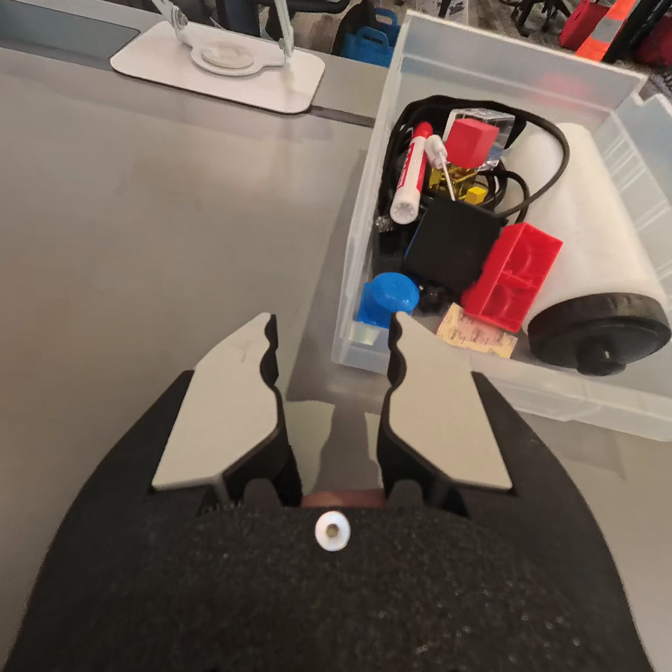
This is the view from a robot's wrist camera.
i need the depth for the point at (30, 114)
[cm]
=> Depth: 26.2 centimetres.
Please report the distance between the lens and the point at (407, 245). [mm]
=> 220 millimetres, roughly.
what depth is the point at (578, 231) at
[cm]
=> That's 18.2 centimetres.
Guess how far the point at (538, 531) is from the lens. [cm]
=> 5.3 centimetres.
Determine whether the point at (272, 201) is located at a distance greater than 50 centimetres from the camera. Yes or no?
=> No
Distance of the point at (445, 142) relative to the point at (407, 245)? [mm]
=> My estimate is 85 millimetres.
